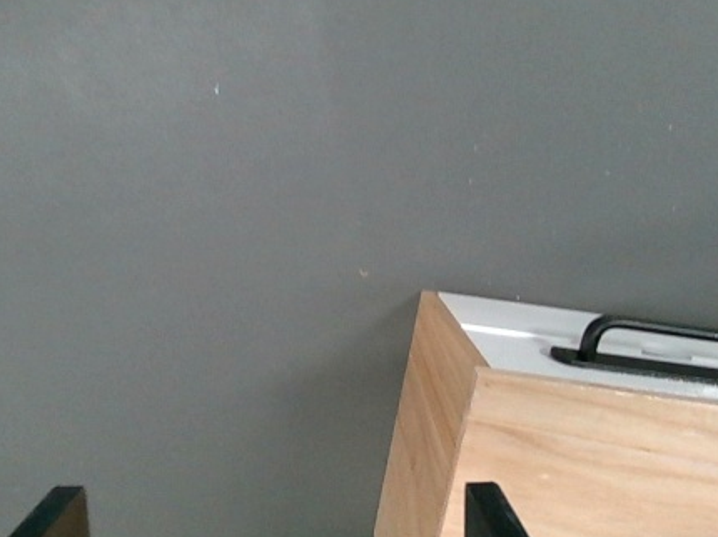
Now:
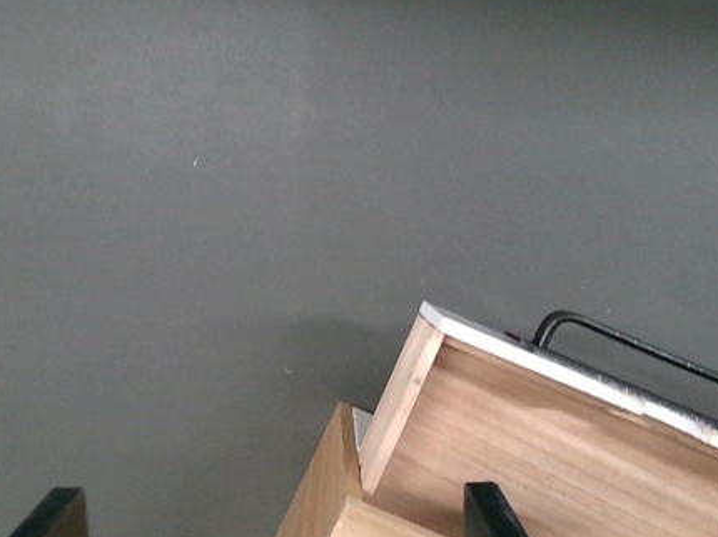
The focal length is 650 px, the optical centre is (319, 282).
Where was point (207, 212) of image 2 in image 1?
[242, 137]
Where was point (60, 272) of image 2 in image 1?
[114, 238]
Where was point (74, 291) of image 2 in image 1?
[133, 252]
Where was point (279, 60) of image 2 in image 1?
out of view
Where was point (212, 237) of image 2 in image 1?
[254, 161]
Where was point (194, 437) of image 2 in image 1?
[289, 363]
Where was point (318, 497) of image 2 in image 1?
[435, 382]
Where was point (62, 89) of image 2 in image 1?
[61, 51]
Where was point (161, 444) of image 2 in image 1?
[259, 378]
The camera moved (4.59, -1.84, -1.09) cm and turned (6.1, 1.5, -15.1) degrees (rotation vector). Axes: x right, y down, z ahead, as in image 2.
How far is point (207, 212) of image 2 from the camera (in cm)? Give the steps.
Same point in image 1: (242, 137)
Lens distortion: small
Without the rotation = (242, 137) rotated by (-6.1, -1.5, 15.1) degrees = (257, 190)
Shift in x = 257 − 207 = 50 px
Pixels from centre = 257 − 319 = -62 px
Depth = (focal length × move right − pixels from centre × move ahead) ÷ shift = (650 × 4.59 − (-62) × (-1.09)) ÷ 50 = (2983.5 − 67.58) ÷ 50 = 2915.92 ÷ 50 = 58.3 cm
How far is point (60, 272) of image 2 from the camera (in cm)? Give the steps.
Same point in image 1: (114, 238)
Lens distortion: small
Without the rotation = (114, 238) rotated by (-6.1, -1.5, 15.1) degrees = (106, 252)
Shift in x = 106 − 60 = 46 px
Pixels from centre = 106 − 319 = -213 px
Depth = (focal length × move right − pixels from centre × move ahead) ÷ shift = (650 × 4.59 − (-213) × (-1.09)) ÷ 46 = (2983.5 − 232.17) ÷ 46 = 2751.33 ÷ 46 = 59.8 cm
